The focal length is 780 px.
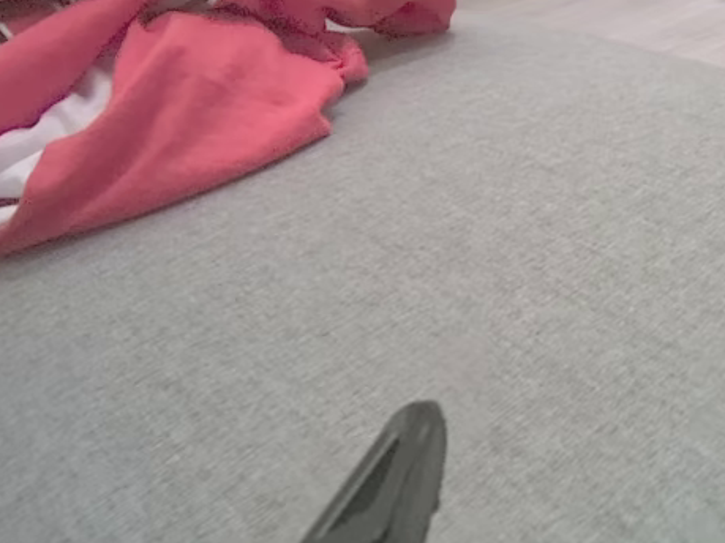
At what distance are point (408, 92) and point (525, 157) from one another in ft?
0.323

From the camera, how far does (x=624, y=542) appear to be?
126 millimetres

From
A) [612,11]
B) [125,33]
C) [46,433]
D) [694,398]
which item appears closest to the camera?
[694,398]

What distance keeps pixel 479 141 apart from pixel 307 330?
114mm

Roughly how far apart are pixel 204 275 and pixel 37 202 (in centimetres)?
6.3

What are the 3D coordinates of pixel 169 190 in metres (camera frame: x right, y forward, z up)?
(-0.061, 0.292, 0.026)

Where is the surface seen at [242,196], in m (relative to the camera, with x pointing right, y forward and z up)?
(-0.038, 0.289, 0.024)

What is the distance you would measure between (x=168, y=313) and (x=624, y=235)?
0.127 m

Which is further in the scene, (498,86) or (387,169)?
(498,86)

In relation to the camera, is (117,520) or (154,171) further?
(154,171)

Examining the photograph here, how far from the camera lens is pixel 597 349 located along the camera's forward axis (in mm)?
172

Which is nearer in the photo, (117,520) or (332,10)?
(117,520)

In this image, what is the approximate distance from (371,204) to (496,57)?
0.163 meters

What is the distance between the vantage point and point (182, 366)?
21.2 centimetres

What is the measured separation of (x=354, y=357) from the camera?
19.5cm

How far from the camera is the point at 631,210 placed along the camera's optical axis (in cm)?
22.1

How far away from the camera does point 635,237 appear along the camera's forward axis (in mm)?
208

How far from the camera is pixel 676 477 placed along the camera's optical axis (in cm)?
13.4

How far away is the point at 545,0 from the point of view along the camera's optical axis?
1.728 metres

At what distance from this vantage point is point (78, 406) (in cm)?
21.2

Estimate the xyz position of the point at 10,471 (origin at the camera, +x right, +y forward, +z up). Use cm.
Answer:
(-7.7, 19.9, -4.6)

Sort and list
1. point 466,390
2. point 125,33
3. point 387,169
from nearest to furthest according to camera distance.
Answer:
point 466,390
point 387,169
point 125,33

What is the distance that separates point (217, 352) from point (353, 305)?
0.115 ft
